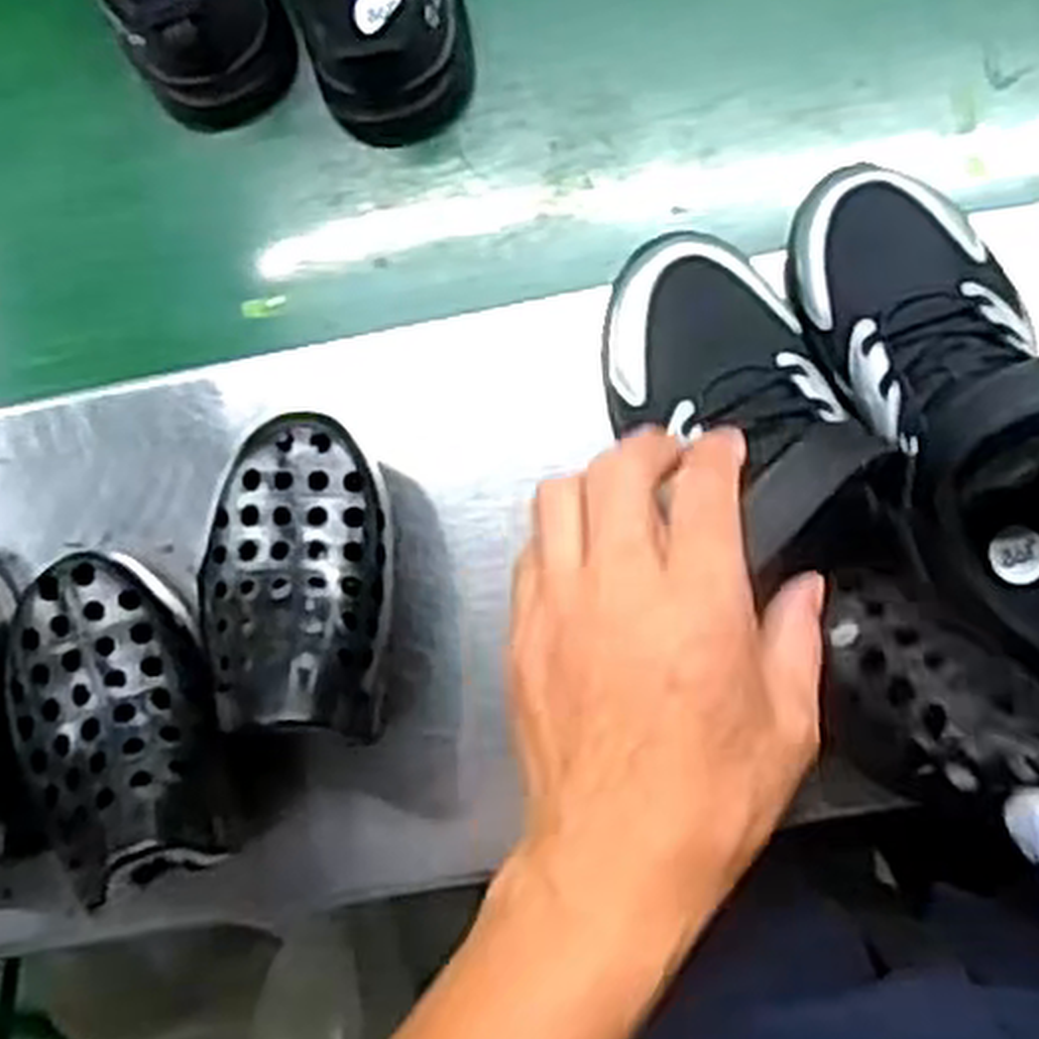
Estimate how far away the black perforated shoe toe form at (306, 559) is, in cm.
51.4
